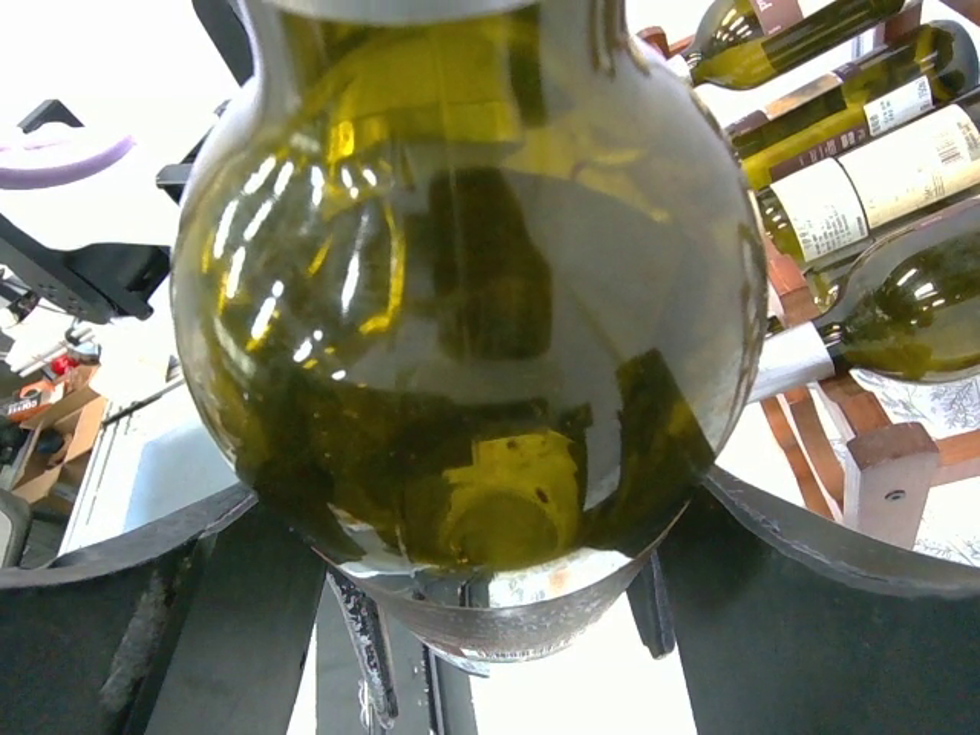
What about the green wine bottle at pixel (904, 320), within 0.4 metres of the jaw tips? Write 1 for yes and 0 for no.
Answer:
1
